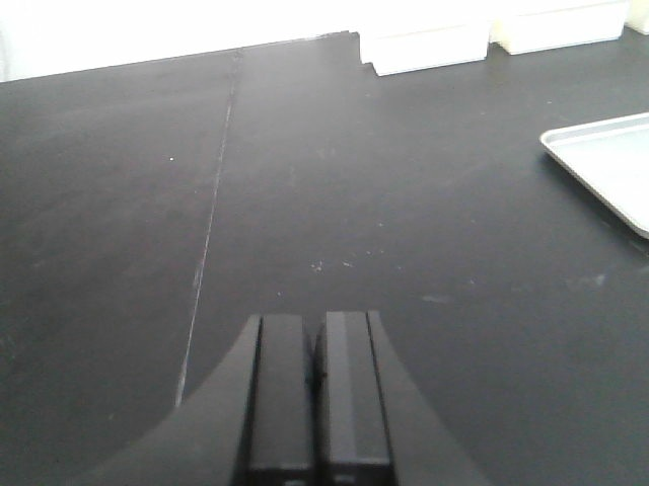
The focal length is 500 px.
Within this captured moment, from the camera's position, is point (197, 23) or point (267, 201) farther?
point (197, 23)

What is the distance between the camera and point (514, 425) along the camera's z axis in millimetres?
232

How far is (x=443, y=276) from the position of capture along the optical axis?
1.030ft

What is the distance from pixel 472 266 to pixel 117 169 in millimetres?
350

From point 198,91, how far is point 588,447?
0.565m

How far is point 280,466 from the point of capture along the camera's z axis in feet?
0.238

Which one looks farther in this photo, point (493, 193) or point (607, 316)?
point (493, 193)

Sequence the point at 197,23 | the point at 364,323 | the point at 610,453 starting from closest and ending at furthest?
the point at 364,323, the point at 610,453, the point at 197,23

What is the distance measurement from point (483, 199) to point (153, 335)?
24.8cm

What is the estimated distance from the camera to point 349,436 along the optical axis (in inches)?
2.99

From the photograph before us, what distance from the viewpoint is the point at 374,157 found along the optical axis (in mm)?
445

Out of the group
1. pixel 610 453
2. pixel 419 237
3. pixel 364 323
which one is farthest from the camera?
pixel 419 237

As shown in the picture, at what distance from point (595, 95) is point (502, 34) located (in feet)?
0.531

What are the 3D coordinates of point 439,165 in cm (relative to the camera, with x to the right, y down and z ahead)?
(10.5, -4.7, 41.9)

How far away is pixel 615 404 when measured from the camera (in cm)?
23.3

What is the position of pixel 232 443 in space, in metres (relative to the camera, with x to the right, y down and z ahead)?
(-0.011, 0.031, 0.069)

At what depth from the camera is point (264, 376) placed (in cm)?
9.2

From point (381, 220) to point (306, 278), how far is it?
3.09 inches

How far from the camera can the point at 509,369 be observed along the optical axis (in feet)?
0.839

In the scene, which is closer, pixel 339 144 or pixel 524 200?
pixel 524 200

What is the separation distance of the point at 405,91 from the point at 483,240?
0.265 meters

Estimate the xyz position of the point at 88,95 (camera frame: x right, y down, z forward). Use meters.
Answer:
(-0.304, -0.170, 0.679)

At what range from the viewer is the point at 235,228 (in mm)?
387
